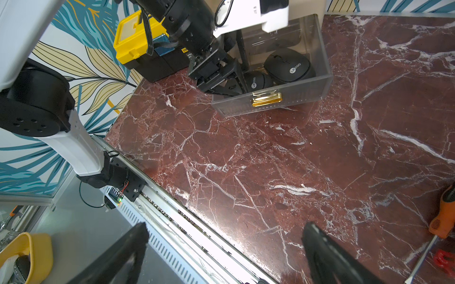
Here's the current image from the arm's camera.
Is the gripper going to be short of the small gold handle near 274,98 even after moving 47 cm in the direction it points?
no

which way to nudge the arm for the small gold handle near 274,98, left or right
right

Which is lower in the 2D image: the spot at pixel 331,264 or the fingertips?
the spot at pixel 331,264

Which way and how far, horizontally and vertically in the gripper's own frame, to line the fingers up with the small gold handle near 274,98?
8.1 cm right, 2.8 cm up

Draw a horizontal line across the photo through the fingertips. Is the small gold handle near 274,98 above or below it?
above

